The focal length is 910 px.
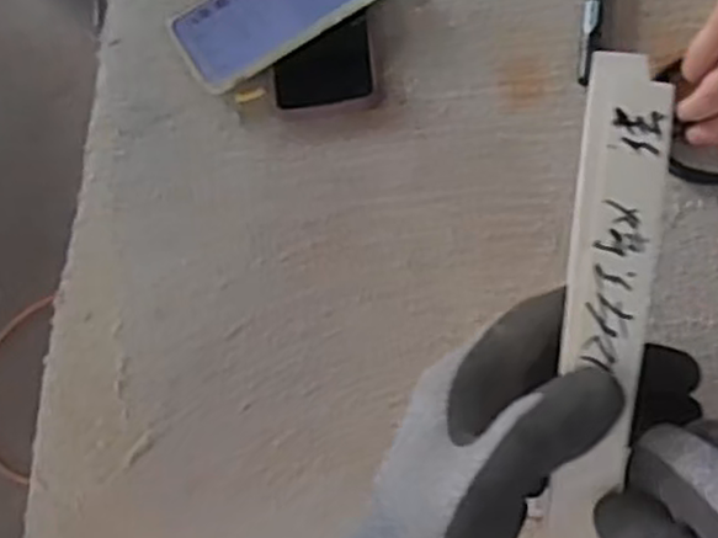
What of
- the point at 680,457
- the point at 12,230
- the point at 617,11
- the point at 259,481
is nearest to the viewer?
the point at 680,457

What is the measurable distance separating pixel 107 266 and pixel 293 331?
0.147m

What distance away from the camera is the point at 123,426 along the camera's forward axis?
1.975 ft

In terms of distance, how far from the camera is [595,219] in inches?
12.08

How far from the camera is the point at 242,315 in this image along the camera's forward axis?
0.616 m

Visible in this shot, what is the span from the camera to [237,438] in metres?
0.582

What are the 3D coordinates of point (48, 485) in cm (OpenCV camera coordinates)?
(-19.6, 13.8, 59.7)

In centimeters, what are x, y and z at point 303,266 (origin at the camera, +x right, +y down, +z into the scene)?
(-3.7, -0.2, 62.3)

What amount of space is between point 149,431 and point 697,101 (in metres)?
0.409

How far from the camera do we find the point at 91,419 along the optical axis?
23.79 inches

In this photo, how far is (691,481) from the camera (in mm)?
278

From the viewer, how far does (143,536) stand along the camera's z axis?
57.5 centimetres

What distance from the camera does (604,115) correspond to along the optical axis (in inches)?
12.60

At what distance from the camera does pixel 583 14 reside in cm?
64.7

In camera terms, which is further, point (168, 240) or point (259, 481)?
point (168, 240)

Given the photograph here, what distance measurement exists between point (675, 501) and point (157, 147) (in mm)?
497

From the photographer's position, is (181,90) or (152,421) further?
(181,90)

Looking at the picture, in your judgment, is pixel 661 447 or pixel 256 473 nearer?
pixel 661 447

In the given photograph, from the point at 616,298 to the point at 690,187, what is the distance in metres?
0.324

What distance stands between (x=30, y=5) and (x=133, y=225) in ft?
4.393

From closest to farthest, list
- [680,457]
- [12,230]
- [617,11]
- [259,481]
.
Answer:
[680,457]
[259,481]
[617,11]
[12,230]

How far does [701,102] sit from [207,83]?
1.132ft

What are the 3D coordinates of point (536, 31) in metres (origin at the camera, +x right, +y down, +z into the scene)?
(0.130, -0.174, 0.656)
